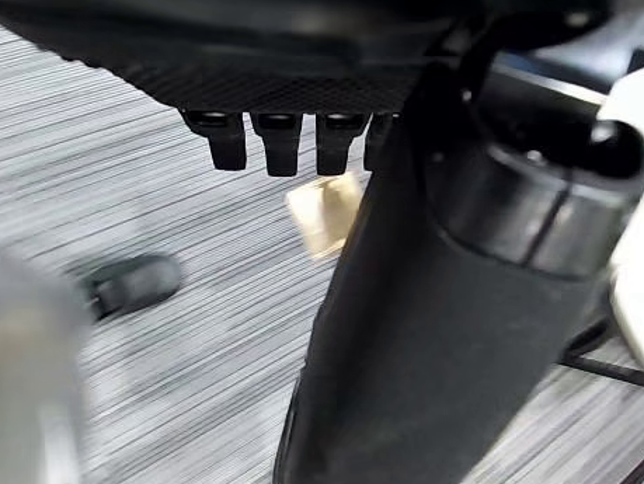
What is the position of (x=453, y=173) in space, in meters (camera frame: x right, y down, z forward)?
(0.016, -0.008, 0.051)

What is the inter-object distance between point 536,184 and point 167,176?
2.044ft

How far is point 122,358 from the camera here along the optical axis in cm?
58.4

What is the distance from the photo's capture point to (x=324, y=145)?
0.426 ft

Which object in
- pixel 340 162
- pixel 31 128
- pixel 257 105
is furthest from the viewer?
pixel 31 128

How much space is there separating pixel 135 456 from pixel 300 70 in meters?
0.666

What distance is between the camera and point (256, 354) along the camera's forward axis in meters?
0.653

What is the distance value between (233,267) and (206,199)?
0.109 metres

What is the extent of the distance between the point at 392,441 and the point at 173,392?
1.997ft

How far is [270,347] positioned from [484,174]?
0.643m

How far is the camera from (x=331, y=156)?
13.9 centimetres

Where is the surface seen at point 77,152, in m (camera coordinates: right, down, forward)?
(-0.334, -0.124, 0.574)

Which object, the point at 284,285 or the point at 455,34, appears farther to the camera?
the point at 284,285

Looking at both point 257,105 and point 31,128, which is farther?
point 31,128

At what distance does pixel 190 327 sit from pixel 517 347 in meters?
0.610

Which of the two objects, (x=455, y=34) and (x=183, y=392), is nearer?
(x=455, y=34)

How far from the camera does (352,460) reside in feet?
0.250

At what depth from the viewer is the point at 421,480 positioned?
75 mm

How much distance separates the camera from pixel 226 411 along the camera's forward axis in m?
0.636

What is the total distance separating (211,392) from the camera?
62.7cm

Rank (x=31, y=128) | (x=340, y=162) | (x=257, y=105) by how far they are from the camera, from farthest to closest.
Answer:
(x=31, y=128), (x=340, y=162), (x=257, y=105)

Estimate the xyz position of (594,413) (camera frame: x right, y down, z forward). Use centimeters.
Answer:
(58.7, 36.7, 93.6)

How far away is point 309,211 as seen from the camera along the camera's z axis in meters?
0.685
